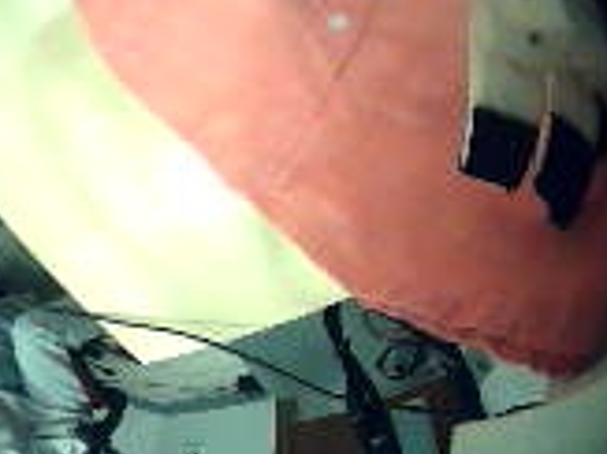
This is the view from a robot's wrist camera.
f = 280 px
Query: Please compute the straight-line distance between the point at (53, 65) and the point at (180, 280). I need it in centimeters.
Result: 24.1
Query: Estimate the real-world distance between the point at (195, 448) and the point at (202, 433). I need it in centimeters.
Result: 10.7
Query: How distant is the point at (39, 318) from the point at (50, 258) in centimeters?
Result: 64.6
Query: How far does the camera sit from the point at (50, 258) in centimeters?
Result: 22.1
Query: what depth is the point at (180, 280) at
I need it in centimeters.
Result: 26.4
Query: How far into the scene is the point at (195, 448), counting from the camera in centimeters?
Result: 131.2
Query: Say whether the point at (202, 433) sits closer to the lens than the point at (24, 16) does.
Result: No.
